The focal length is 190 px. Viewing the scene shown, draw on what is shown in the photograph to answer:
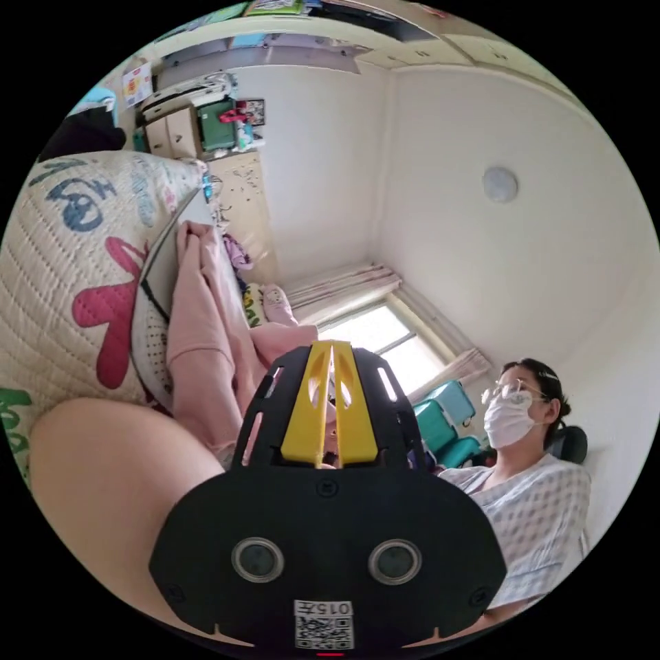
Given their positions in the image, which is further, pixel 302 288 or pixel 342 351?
pixel 302 288

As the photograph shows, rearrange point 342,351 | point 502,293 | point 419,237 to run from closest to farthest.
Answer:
point 342,351
point 502,293
point 419,237

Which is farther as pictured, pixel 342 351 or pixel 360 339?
pixel 360 339

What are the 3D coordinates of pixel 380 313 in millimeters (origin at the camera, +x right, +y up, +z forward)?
(705, 323, 2881)

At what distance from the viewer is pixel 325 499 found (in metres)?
0.04

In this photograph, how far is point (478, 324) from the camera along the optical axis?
2057 millimetres

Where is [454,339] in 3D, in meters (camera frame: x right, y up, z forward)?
(1.690, -0.061, 2.411)

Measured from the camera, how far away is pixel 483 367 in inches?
80.07

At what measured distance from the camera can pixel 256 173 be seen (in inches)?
55.66

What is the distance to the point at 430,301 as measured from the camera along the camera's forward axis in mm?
2618

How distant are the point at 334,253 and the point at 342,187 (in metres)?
1.00

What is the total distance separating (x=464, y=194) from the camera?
1.45 metres

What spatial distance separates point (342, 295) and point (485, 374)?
2.27m

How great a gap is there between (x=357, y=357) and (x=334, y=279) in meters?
2.78

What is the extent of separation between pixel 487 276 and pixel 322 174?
2.24 m

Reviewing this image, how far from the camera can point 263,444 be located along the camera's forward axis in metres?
0.06

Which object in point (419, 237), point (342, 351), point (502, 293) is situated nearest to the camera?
point (342, 351)

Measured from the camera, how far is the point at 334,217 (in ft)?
7.68

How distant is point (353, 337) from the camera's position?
102.27 inches

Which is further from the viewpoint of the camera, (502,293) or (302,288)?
(302,288)

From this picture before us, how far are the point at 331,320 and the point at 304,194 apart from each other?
1.69 m

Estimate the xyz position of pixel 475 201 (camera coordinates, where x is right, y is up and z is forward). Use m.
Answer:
(1.473, 1.391, 1.386)

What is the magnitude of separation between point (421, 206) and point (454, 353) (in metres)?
1.99
